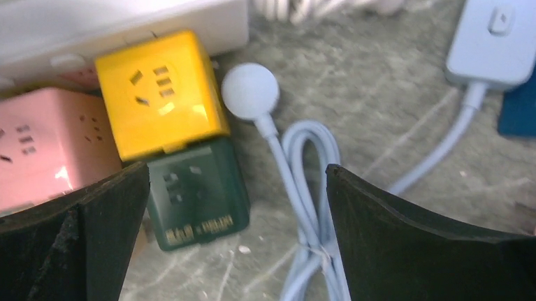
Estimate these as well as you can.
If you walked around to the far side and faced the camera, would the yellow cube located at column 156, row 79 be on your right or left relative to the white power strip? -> Left.
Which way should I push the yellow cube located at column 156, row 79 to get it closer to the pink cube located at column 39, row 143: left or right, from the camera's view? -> Left.
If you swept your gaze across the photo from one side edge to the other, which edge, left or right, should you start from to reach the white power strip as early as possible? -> Left.
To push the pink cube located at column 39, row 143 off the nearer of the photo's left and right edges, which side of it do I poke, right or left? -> Right.
